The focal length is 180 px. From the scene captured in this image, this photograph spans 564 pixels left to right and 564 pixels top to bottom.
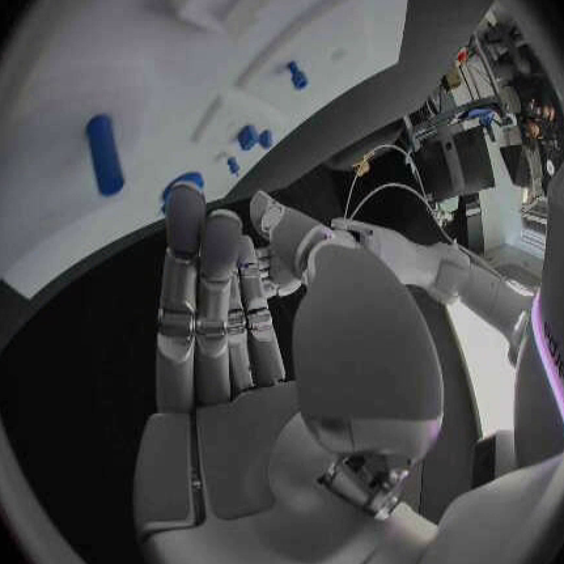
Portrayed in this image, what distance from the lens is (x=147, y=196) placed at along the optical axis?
6.80 inches

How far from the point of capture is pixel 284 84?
133 millimetres

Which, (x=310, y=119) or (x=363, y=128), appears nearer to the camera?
(x=310, y=119)

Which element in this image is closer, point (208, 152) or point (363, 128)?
point (208, 152)

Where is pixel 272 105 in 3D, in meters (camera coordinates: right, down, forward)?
(-0.011, -0.158, 0.159)

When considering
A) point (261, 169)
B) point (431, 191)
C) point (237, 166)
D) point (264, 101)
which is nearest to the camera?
point (264, 101)

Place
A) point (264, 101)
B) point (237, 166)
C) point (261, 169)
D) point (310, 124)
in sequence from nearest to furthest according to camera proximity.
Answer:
point (264, 101) → point (237, 166) → point (310, 124) → point (261, 169)

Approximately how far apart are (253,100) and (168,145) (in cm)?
8.9

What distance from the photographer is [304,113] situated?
20.8 cm

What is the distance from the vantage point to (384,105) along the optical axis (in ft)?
0.918

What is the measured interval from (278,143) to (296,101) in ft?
0.383

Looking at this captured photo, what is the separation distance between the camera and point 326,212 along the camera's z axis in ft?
6.637

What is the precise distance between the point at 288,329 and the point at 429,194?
118.8 centimetres

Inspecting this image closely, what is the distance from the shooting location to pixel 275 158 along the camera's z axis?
35.5cm

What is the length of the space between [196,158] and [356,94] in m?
0.258

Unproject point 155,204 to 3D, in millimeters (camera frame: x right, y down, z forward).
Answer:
(-180, -88, 203)

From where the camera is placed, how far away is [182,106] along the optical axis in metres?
0.098

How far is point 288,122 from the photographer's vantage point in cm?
21.5

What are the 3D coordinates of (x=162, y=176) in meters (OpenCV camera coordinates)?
(-0.137, -0.097, 0.162)

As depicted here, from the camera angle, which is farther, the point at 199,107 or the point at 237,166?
the point at 237,166

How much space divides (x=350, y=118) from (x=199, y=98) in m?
0.336

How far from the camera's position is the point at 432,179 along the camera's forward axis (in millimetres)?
798

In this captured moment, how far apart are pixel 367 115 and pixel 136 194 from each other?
1.526 ft
